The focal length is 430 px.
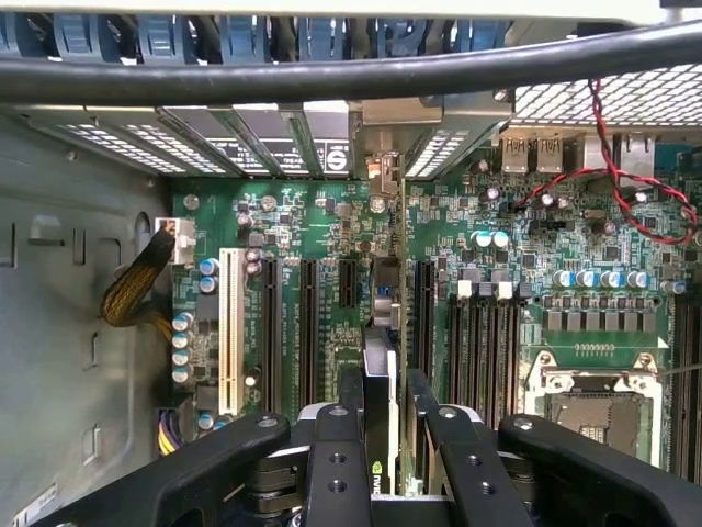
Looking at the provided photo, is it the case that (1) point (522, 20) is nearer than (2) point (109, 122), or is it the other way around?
(1) point (522, 20)

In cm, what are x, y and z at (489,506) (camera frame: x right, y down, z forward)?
(2.3, 3.9, 6.9)

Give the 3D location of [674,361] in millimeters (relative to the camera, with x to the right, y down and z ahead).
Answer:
(179, 51, 235)

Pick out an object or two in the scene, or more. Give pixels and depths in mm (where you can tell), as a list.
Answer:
- gpu (378, 362)
- motherboard (527, 254): 234 mm

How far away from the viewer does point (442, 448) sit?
92 millimetres

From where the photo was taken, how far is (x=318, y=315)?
233mm

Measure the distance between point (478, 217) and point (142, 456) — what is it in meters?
0.214

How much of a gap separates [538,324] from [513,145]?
0.316ft

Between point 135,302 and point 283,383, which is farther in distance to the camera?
point 283,383

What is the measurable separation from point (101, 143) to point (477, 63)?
5.38 inches

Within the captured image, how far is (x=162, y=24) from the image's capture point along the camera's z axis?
10.4 centimetres

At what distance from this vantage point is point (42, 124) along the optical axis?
0.439 ft

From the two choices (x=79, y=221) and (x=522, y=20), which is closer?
(x=522, y=20)

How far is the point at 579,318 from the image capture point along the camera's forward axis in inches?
8.97

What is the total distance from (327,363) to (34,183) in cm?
15.4

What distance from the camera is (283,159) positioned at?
19.5 centimetres

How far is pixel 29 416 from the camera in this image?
0.141 meters

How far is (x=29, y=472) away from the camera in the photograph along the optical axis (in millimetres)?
142
